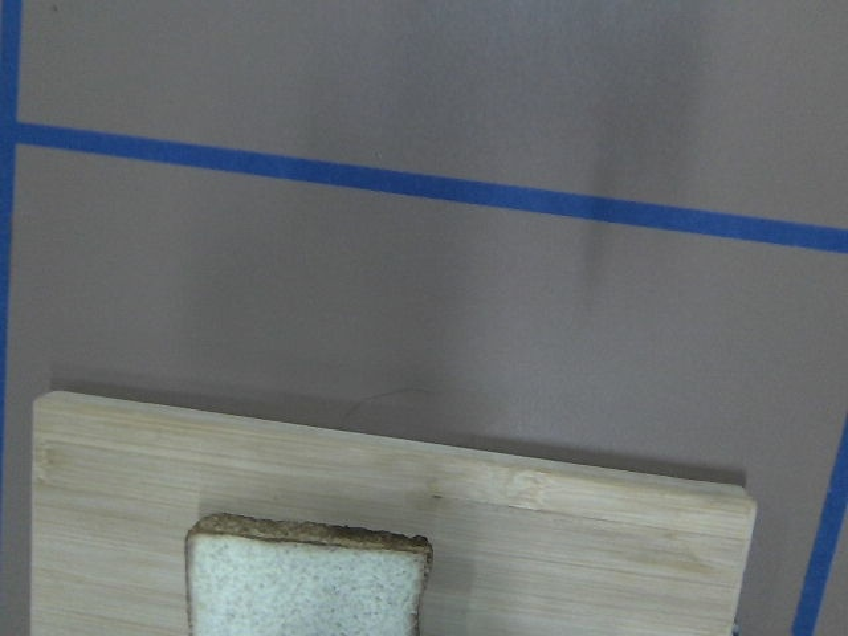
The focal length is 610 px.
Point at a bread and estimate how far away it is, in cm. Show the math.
Pixel: (263, 577)
Edges: (187, 575), (427, 575)
Size in pixels = 427 − 187 = 240 px
Real size ≈ 10.6 cm
Distance from the camera = focal length × real size ÷ size in pixels = 610 × 10.6 ÷ 240 = 26.9 cm
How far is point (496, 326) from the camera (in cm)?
27.8
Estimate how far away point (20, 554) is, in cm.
31.5
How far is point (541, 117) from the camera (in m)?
0.263
